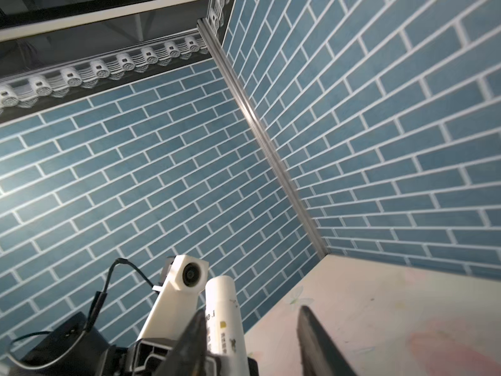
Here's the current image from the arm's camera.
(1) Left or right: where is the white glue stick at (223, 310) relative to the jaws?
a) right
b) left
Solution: b
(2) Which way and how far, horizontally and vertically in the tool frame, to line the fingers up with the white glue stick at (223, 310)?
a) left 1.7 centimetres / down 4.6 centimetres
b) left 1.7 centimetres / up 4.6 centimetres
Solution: a
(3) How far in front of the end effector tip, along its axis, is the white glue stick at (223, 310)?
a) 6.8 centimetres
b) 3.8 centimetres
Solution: b
